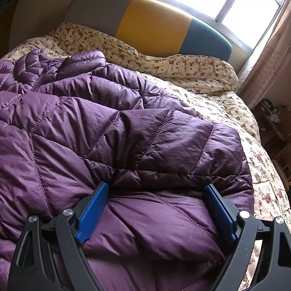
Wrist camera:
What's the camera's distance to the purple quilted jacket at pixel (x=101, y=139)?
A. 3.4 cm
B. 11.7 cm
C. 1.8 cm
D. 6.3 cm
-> B
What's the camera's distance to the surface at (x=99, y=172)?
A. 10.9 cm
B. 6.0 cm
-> A
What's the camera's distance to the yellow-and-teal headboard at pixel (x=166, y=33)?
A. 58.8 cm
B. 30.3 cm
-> A
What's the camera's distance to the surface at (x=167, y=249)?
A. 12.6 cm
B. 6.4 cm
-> B
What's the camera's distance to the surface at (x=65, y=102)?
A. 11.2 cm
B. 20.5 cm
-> A
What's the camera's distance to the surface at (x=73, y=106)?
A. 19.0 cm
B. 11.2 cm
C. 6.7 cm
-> B
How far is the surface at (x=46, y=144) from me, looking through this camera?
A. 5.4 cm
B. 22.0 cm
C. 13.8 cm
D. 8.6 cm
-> D
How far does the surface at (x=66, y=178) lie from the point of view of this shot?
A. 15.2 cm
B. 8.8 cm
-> B
